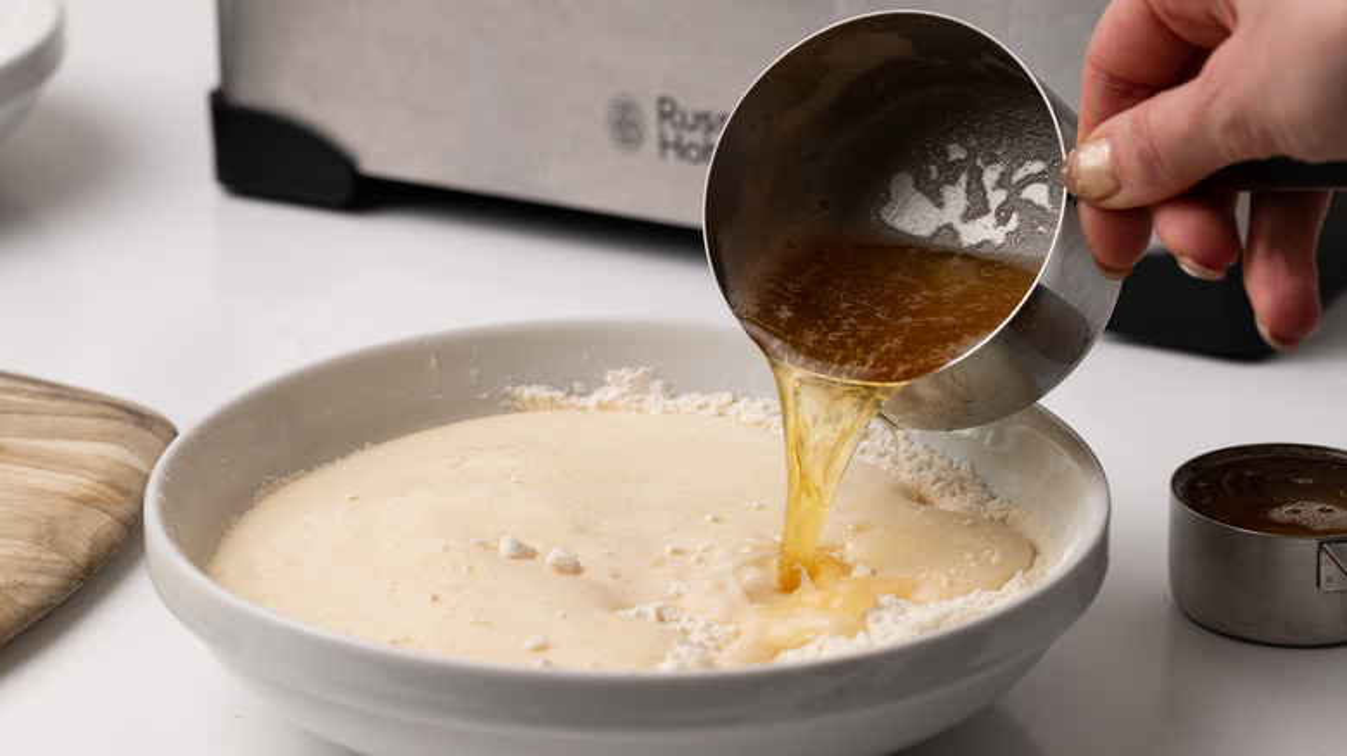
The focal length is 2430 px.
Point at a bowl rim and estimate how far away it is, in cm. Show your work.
Pixel: (441, 663)
Endpoints: (144, 525), (1104, 560)
Size in pixels = √((1104 - 144)² + (560 - 525)²) = 961 px
Real size ≈ 19.7 cm
Distance = focal length · real size / size in pixels = 2430 · 19.7 / 961 = 49.8 cm
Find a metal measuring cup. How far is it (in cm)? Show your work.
Pixel: (919, 182)
Endpoints: (777, 61), (1088, 347)
Size in pixels = √((1088 - 777)² + (347 - 61)²) = 423 px
Real size ≈ 10.3 cm
Distance = focal length · real size / size in pixels = 2430 · 10.3 / 423 = 59.2 cm
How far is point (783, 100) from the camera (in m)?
0.594
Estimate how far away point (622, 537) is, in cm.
56.8
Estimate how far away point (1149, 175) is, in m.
0.524
